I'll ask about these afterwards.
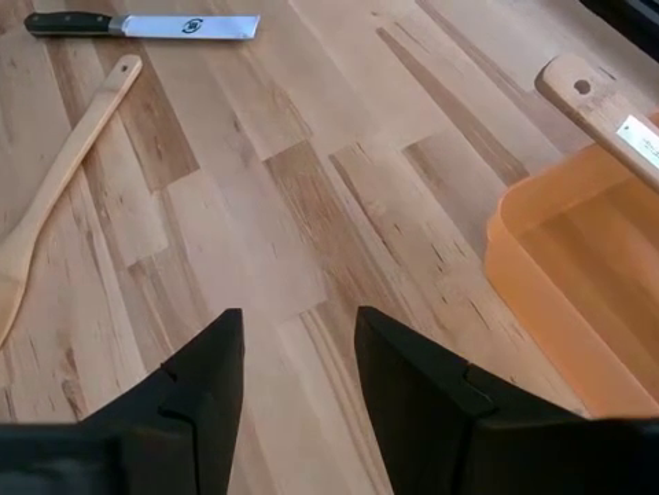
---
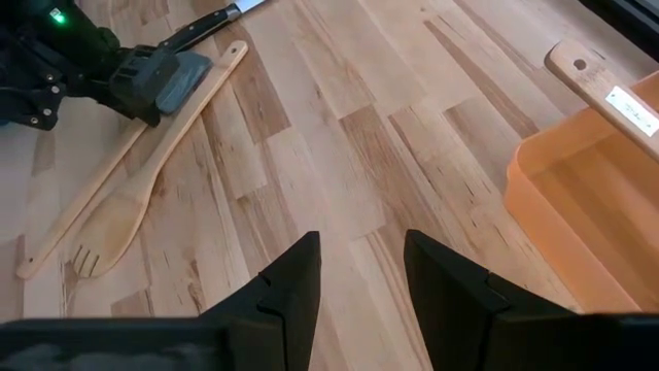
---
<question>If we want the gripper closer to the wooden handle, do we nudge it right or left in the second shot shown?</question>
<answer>right</answer>
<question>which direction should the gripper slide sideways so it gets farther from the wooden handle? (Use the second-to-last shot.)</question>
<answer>left</answer>
